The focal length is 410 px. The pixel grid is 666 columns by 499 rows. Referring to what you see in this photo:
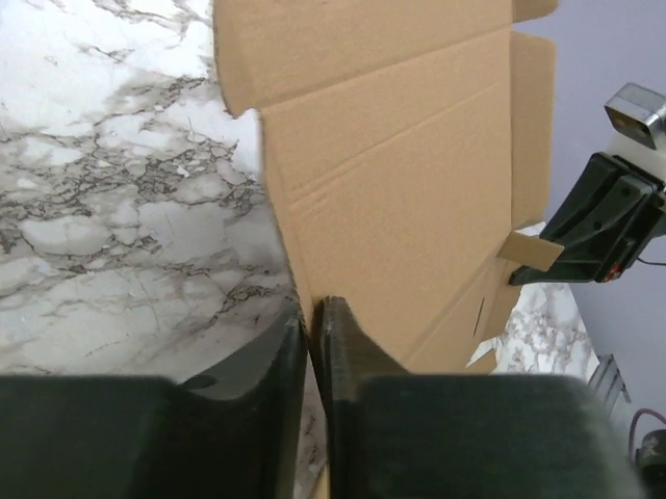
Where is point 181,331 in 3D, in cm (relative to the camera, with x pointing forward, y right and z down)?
(24.6, -9.4, 4.6)

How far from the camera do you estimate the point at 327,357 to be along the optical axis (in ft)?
0.307

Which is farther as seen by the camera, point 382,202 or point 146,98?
point 146,98

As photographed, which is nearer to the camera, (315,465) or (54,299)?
(54,299)

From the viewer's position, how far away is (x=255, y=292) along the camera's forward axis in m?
0.289

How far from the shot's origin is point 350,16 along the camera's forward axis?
0.132 metres

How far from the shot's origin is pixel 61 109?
23.5cm

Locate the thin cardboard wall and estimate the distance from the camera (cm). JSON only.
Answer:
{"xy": [395, 177], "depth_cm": 17.1}

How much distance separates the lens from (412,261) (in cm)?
19.7

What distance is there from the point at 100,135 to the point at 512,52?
249 mm

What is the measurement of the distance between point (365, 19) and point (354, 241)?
78mm

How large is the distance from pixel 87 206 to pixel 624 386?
888mm

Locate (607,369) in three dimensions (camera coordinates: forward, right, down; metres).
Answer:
(0.724, 0.485, 0.205)

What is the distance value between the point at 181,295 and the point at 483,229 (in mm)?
194

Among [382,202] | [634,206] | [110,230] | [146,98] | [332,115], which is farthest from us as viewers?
[634,206]

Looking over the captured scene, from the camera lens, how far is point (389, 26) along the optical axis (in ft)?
0.488

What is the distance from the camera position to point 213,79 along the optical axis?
31.7cm

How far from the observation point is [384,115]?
157mm
